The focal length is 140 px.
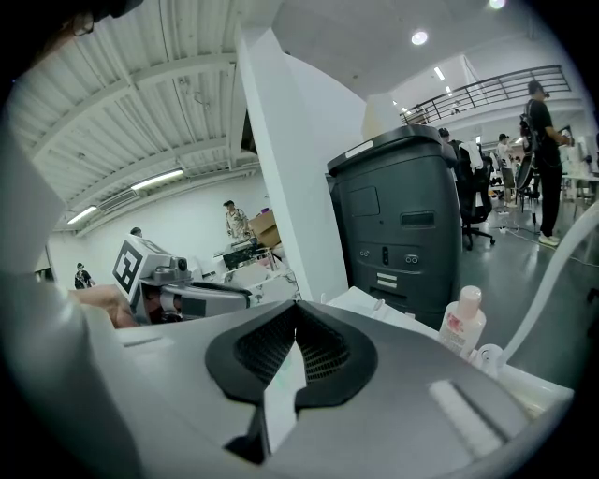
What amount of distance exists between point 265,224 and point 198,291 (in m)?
1.78

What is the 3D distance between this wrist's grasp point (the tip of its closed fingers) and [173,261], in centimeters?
18.6

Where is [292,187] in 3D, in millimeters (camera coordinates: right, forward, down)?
(-24, 597, -208)

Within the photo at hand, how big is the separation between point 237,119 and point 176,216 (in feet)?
10.42

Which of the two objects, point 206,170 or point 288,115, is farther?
point 206,170

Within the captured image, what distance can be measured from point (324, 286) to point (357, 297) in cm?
26.1

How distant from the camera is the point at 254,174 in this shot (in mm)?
4039

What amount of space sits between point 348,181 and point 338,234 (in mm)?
270

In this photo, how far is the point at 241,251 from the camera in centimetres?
165.6

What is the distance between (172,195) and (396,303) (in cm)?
498.0

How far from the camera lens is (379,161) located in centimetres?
47.2

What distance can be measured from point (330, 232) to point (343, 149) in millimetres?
1931

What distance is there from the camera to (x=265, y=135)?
562mm

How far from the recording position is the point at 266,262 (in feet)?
3.79

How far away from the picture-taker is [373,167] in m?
0.50

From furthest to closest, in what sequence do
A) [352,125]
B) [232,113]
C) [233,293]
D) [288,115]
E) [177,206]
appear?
[177,206] > [352,125] > [232,113] > [288,115] > [233,293]

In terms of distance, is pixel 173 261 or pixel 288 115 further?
pixel 288 115

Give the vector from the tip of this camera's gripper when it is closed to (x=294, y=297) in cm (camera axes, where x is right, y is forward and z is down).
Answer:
(-1.6, 71.0, 32.2)

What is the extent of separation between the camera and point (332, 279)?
2.348 feet

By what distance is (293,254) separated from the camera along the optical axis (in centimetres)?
70.9

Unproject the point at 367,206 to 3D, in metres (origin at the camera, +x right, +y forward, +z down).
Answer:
(0.309, 0.587, -0.130)

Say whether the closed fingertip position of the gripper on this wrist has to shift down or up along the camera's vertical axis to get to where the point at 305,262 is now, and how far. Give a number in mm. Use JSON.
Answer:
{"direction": "down", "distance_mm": 72}

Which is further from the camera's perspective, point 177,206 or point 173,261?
point 177,206

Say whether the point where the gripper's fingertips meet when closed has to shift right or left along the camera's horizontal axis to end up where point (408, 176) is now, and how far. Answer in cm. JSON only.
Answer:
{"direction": "right", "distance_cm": 40.0}

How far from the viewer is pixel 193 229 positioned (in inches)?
135.06

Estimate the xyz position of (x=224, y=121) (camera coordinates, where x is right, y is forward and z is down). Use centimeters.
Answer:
(-125.8, 185.2, -194.7)

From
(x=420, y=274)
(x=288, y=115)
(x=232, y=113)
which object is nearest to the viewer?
(x=420, y=274)
